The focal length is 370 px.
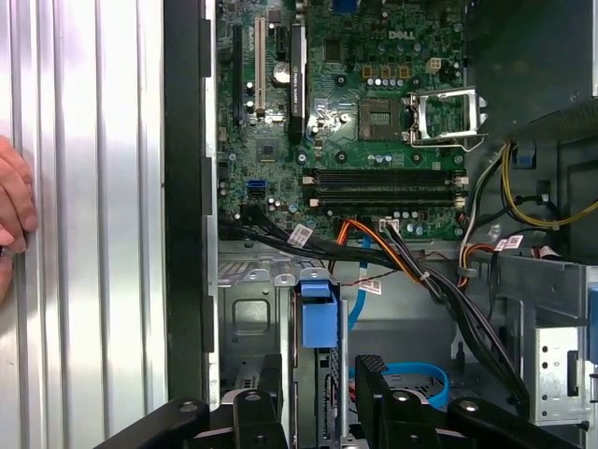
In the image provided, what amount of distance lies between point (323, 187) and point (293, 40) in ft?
0.422

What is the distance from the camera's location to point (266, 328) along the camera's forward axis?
1.223ft

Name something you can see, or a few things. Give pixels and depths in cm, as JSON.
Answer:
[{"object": "ribbed table", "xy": [84, 187], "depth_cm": 36.5}]

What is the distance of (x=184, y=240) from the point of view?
0.199 m

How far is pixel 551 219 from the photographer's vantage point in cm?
38.5

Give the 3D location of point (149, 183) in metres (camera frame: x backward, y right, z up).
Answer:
(-0.369, -0.147, 0.045)

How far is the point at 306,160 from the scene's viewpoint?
35.9 cm

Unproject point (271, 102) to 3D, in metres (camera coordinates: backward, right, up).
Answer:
(-0.355, -0.024, 0.121)

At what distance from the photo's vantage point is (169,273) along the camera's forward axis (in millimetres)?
199

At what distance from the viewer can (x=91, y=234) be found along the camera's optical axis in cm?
36.6

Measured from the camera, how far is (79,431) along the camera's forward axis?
1.204ft

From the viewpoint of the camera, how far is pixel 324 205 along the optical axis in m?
0.351

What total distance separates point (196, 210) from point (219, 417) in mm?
116

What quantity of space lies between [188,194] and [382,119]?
0.236 m

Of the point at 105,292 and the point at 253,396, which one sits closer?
the point at 253,396

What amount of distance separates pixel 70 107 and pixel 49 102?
20 millimetres

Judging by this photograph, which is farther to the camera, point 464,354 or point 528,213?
point 528,213
